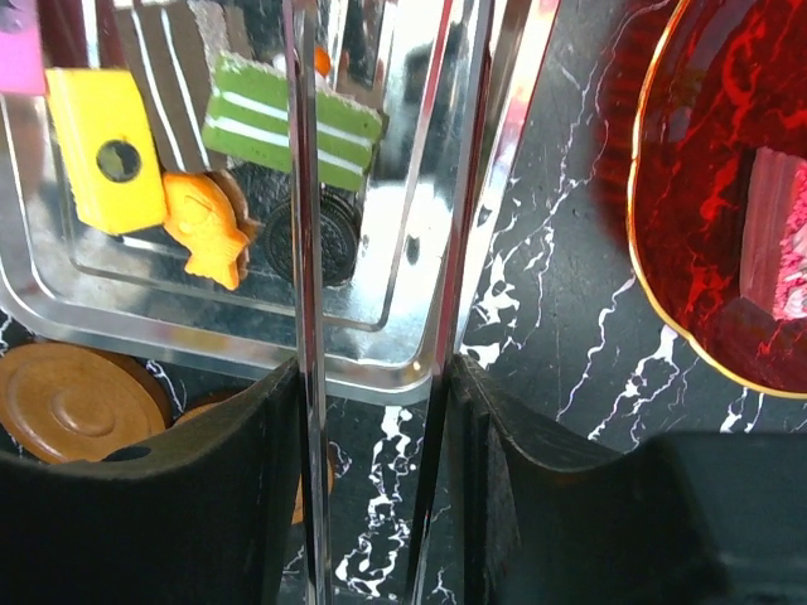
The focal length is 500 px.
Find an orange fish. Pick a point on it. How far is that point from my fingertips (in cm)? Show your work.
Where the fingertips would meet: at (377, 363), depth ≈ 14.9 cm
Orange fish: at (208, 233), depth ≈ 23.6 cm
Forward = object depth - fingertip depth = 23.6 - 14.9 = 8.7 cm
Right of the fingertips ≈ -8.5 cm
Down from the fingertips ≈ -5.2 cm
Distance = sqrt(forward^2 + right^2 + down^2) = sqrt(8.7^2 + (-8.5)^2 + (-5.2)^2) = 13.2 cm
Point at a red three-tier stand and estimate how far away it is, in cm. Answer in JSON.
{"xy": [719, 214], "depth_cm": 23.3}
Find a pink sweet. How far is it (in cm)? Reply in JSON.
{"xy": [776, 240], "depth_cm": 21.0}
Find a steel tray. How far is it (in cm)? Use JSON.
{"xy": [416, 366], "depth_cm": 28.2}
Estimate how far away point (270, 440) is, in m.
0.097
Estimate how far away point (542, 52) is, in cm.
20.0
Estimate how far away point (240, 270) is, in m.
0.262
